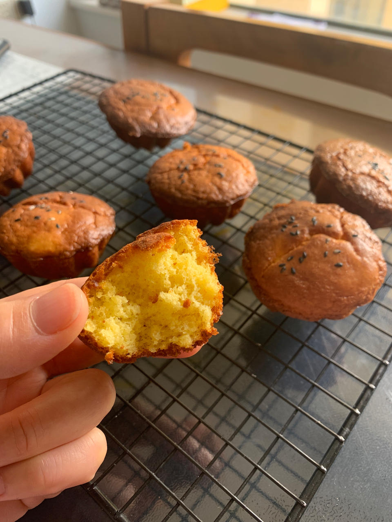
**Is the width of the whole muffin at pixel [313, 260] above 3 centimetres?**
Yes

**Please report the distance between the lens and the whole muffin at pixel [313, 260]. No need to be exact.**
22 centimetres

